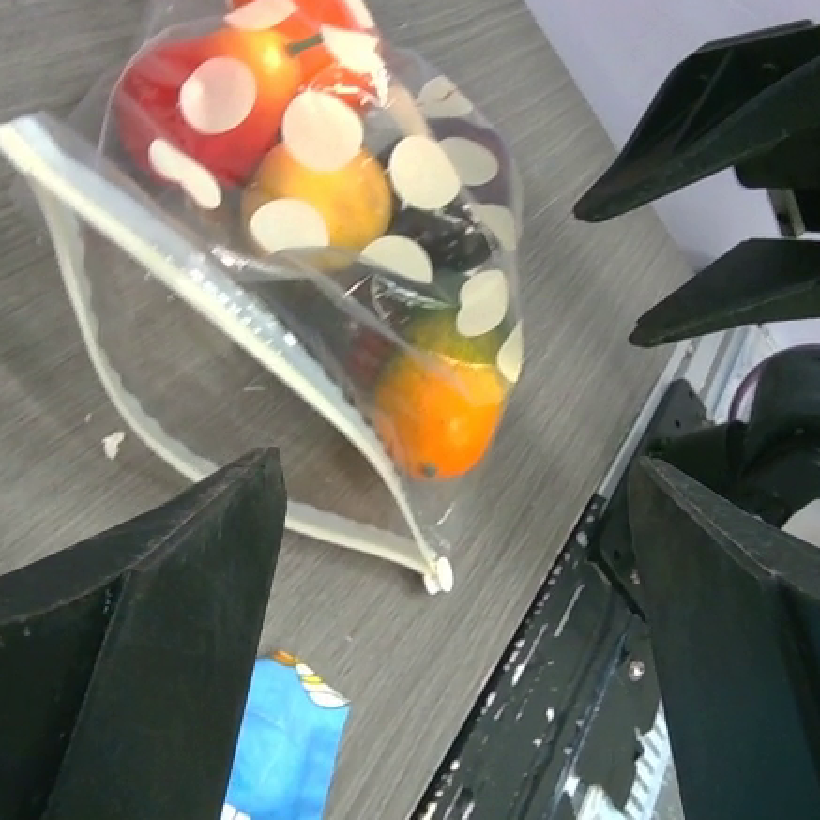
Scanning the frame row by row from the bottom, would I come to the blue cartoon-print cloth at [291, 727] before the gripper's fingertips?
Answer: Yes.
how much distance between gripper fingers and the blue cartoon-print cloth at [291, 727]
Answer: approx 17.6 cm
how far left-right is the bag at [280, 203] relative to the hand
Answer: For the bag: 6.8 cm to the left.
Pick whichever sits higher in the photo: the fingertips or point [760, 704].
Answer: The fingertips are higher in the photo.
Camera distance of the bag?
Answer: It's about 27.5 cm away.
